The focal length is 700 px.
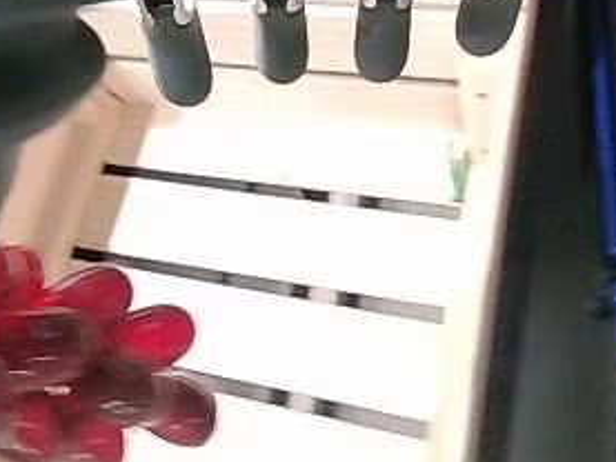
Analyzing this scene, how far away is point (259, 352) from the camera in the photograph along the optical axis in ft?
1.562

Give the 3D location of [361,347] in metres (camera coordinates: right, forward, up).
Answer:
(0.035, 0.460, -0.077)

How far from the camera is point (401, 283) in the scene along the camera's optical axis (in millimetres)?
469

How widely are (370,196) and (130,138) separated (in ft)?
0.674

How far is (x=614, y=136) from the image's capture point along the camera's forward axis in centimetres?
39.7

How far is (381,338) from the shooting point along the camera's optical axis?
0.459m

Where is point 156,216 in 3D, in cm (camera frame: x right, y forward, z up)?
(-11.4, 53.8, 1.1)

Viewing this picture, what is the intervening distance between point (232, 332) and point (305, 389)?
67 mm

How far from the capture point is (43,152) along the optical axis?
0.517 meters

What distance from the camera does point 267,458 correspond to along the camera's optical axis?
0.452 meters

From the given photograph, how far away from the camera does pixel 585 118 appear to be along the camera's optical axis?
410 mm

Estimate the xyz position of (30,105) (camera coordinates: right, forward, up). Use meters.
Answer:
(-0.025, 0.063, 0.011)

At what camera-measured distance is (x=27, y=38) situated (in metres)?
0.061

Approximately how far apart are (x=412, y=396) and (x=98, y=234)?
0.267 m

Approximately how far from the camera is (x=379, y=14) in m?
0.166
